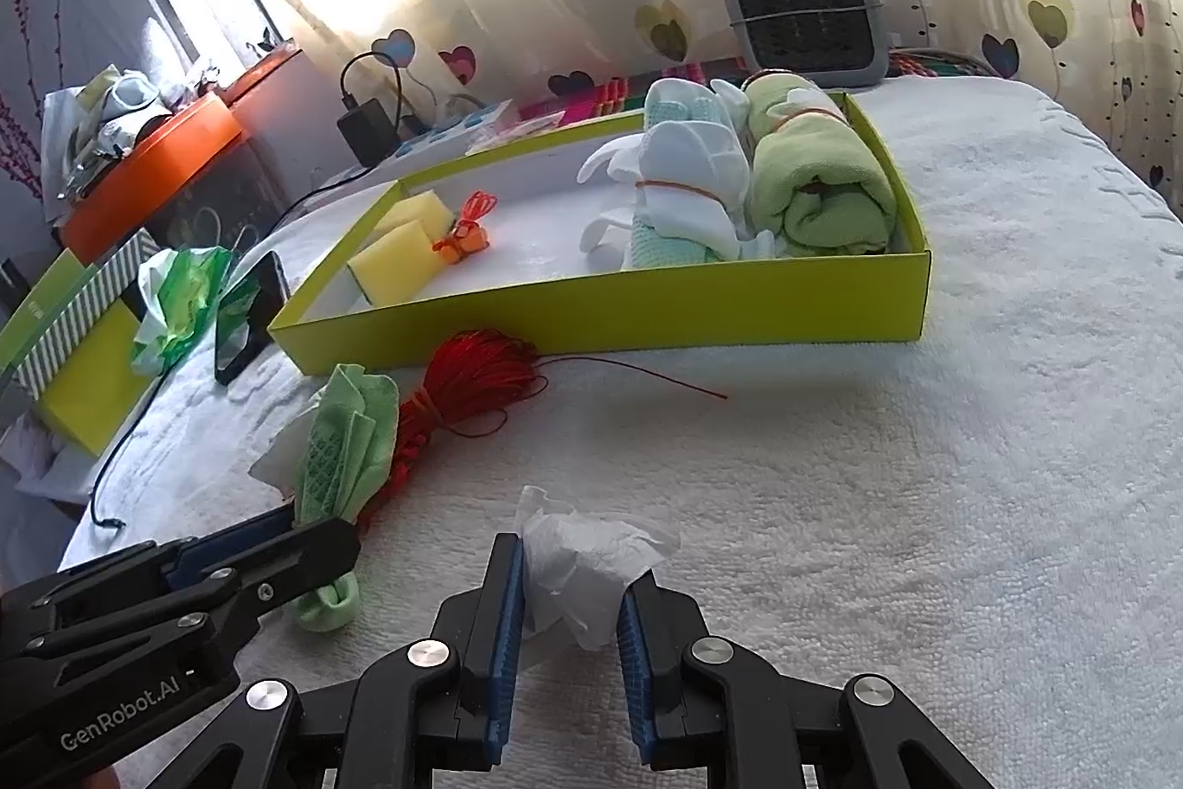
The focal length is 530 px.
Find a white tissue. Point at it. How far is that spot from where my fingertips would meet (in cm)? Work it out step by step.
Where the fingertips would meet: pixel (565, 563), depth: about 12.9 cm
White tissue: pixel (582, 560), depth: about 9.9 cm
Ahead = object depth - fingertip depth = 9.9 - 12.9 = -3.0 cm
Right of the fingertips: about 0.3 cm
Down from the fingertips: about -0.9 cm
Distance = sqrt(ahead^2 + right^2 + down^2) = sqrt((-3.0)^2 + 0.3^2 + (-0.9)^2) = 3.1 cm
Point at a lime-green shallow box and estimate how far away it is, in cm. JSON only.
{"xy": [870, 298], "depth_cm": 13.2}
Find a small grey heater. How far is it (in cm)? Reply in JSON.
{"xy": [803, 5], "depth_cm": 26.2}
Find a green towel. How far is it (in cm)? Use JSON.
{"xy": [347, 462], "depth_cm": 15.7}
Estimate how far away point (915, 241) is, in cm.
12.9
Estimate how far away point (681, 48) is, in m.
0.428
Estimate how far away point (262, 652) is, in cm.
15.5
